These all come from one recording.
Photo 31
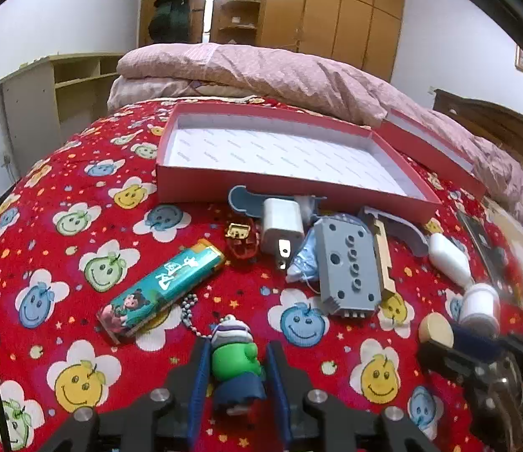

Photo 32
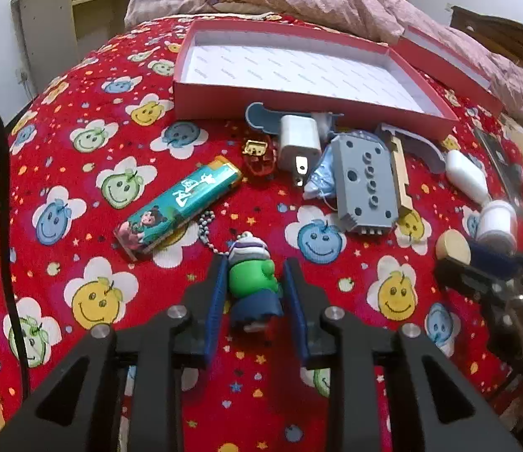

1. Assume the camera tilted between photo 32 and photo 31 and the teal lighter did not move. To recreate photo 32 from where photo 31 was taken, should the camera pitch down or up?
Down.
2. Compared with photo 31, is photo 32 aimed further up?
No.
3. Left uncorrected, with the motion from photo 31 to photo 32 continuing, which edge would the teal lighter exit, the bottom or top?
Top.
